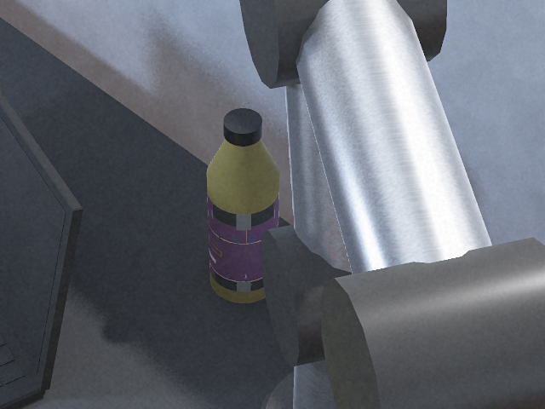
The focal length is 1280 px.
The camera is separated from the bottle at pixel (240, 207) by 39.9 in.
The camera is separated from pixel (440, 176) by 25.0 in.
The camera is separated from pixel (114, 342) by 41.8 in.
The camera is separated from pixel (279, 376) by 40.9 in.
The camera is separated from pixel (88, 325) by 42.3 in.
